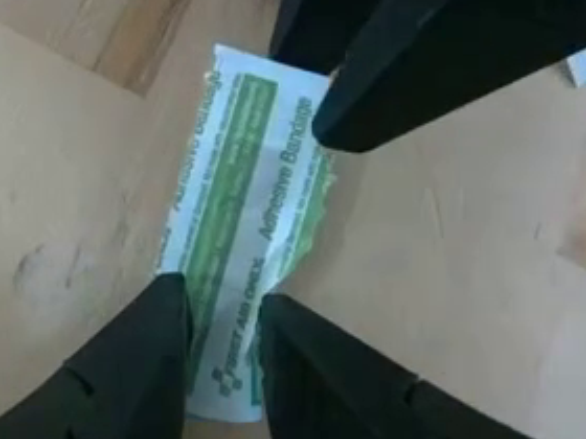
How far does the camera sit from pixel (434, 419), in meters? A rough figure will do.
0.07 meters.

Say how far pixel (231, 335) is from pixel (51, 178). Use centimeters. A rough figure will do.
4 centimeters.

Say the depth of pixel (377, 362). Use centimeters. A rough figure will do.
8 centimeters.

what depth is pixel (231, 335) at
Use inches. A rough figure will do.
4 inches.

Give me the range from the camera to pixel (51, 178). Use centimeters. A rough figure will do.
11 centimeters.

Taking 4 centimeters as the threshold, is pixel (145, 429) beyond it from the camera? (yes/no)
Yes.

